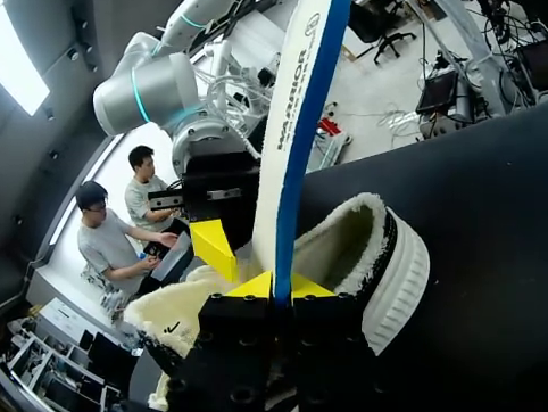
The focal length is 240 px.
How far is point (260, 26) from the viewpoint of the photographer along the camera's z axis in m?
4.486

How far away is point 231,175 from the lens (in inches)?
8.21

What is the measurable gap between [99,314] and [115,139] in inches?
126.08

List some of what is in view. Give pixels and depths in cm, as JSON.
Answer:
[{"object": "insole", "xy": [298, 113], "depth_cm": 7.5}]

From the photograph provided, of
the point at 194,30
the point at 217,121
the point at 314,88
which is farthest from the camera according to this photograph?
the point at 194,30

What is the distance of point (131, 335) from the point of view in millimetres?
2825

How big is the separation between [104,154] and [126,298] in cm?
258.4

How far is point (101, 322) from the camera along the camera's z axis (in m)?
3.025

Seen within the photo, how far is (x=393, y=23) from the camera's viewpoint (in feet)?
8.352

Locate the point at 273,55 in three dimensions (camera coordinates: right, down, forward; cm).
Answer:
(-3.7, -336.8, 464.1)

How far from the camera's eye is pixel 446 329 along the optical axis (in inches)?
3.54

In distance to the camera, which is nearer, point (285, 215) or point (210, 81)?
point (285, 215)

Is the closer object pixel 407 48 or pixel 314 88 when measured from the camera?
pixel 314 88

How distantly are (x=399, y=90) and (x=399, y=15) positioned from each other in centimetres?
241.7

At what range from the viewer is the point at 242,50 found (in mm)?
4498

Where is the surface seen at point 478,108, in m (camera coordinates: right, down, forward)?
(0.915, -0.415, 0.718)

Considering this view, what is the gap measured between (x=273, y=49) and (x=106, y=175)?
4431mm

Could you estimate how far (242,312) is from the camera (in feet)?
0.260
